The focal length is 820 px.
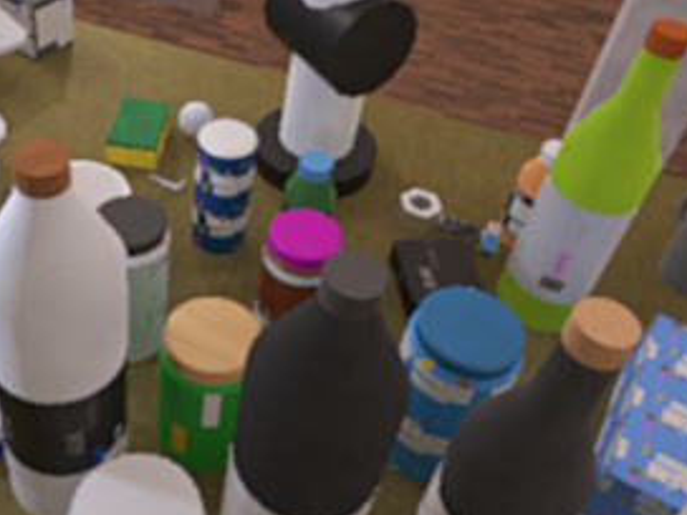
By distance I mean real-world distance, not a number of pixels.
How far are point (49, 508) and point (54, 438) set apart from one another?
0.312 ft

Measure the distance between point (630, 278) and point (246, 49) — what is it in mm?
1720

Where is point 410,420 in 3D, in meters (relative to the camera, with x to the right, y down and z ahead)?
(0.046, 0.118, 0.626)

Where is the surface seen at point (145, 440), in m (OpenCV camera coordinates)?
(-0.159, 0.146, 0.651)

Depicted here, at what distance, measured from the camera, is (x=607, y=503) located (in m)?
0.645

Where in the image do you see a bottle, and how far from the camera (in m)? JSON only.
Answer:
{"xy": [54, 331], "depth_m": 0.436}

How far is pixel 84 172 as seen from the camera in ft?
2.365

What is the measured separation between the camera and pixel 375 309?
0.387 metres

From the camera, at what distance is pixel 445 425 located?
61.2 cm

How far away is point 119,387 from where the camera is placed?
0.523 metres

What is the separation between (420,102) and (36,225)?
199.8 centimetres

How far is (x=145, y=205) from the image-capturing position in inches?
24.64

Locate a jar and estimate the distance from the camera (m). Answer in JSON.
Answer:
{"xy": [294, 261], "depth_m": 0.650}

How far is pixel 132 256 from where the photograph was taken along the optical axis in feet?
1.979

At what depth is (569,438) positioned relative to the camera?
445mm
